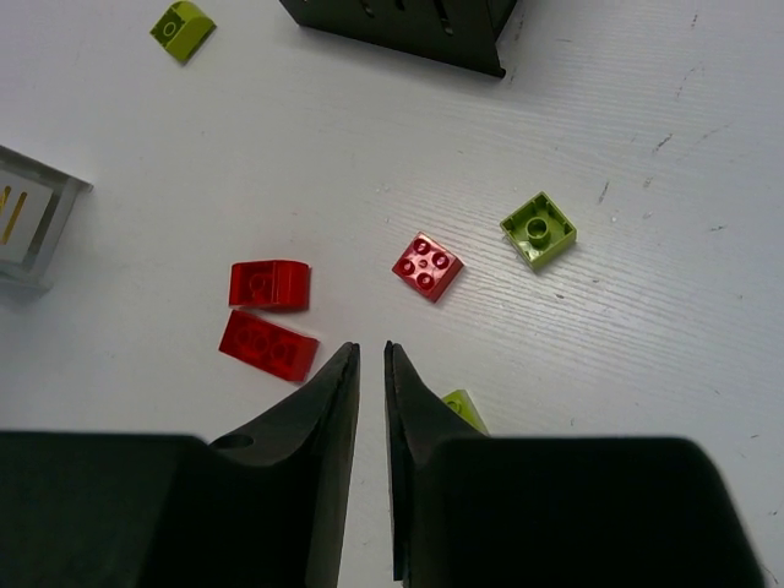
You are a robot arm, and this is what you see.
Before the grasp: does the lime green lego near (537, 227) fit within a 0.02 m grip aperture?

No

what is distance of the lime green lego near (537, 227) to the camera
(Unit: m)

Roughly 0.292 m.

